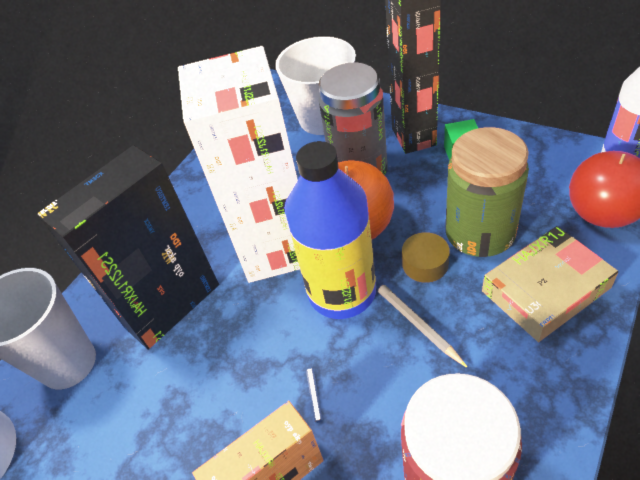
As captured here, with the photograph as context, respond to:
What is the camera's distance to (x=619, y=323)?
19.35 inches

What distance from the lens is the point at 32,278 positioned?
49.4 cm

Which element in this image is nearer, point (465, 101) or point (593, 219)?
point (593, 219)

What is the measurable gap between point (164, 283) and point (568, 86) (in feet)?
4.86

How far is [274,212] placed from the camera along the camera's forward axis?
1.663 feet

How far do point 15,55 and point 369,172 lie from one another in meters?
2.13

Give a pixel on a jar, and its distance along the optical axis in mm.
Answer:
(460,431), 358 mm

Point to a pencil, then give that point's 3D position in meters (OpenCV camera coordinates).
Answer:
(419,323), at (0.088, 0.074, 0.508)

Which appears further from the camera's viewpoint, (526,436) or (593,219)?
(593,219)

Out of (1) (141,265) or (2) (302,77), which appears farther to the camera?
(2) (302,77)

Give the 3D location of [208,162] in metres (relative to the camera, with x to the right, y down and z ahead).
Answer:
(-0.087, -0.061, 0.450)

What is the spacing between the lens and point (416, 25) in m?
0.54

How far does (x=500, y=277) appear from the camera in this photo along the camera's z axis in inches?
19.90

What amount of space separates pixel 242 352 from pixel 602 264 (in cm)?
32.7

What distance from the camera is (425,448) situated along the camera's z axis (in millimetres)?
355

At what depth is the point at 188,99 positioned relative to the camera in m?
0.43

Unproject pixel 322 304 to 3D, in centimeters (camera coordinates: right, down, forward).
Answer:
(0.2, 5.8, 52.1)

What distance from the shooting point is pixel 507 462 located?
0.34 metres
